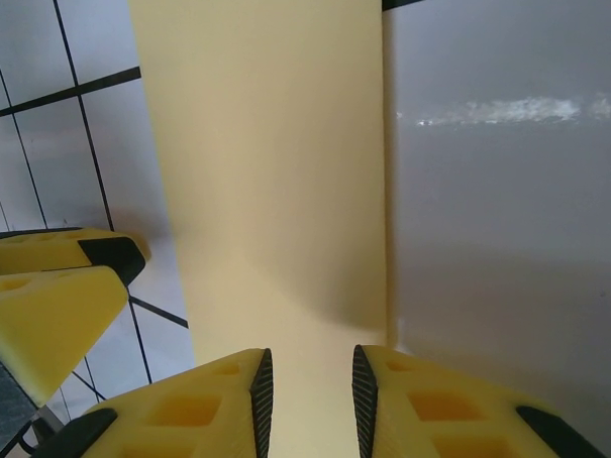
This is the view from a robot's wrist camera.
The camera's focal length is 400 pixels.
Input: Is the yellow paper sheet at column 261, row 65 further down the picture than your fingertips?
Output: No.
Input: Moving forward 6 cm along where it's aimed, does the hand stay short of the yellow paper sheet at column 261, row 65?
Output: No.
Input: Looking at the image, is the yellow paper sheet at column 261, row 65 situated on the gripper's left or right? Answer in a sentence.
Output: To bring the tool in line with the yellow paper sheet at column 261, row 65, nudge it left.
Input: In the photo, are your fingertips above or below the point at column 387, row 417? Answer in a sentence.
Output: The fingertips appear above the point at column 387, row 417 in the photo.
